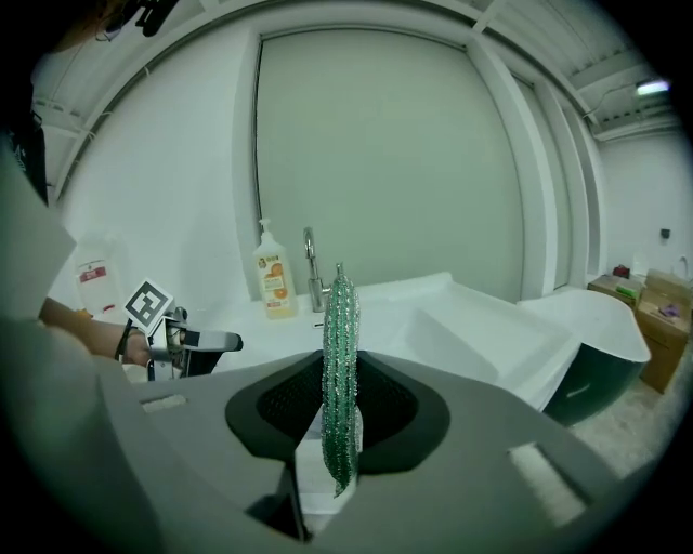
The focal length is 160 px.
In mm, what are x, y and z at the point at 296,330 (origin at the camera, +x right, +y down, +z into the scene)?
(-146, 166, 456)

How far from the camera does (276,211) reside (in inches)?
24.67

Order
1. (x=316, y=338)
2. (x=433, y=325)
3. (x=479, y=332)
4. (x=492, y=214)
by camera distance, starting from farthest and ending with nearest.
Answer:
1. (x=492, y=214)
2. (x=316, y=338)
3. (x=433, y=325)
4. (x=479, y=332)

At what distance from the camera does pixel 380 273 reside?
0.686m

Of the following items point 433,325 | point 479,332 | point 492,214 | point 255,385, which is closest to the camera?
point 255,385

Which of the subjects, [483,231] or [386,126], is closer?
[386,126]

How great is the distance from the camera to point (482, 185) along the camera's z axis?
2.127 ft

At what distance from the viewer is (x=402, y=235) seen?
0.666m

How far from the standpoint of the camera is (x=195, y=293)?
52.3cm

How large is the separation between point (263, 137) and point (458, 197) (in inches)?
37.26

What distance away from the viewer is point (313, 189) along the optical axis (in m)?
0.619

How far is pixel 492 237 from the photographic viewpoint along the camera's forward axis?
2.293 feet

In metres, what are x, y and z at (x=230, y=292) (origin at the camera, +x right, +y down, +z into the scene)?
(-0.429, 0.069, 0.531)

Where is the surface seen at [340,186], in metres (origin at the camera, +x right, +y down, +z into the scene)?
(-0.022, -0.358, 0.622)

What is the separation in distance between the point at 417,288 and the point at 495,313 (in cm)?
26.8

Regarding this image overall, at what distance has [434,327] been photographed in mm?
372

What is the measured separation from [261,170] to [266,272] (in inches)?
19.29

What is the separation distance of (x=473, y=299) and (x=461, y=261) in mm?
370

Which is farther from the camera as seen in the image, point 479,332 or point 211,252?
point 211,252

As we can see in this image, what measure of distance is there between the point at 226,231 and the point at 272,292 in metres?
0.297

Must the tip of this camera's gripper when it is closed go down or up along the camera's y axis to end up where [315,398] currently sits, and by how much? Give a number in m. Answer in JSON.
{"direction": "down", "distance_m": 0.022}

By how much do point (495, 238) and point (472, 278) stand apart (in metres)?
0.273

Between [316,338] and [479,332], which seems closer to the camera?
[479,332]

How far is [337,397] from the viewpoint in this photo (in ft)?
0.263

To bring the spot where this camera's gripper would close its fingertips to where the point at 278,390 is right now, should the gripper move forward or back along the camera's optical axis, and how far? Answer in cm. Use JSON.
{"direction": "back", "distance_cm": 4.8}

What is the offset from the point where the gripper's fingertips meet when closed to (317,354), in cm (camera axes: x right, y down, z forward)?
(-1.1, -0.3, -1.1)

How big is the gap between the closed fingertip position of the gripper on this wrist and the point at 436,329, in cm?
35.7
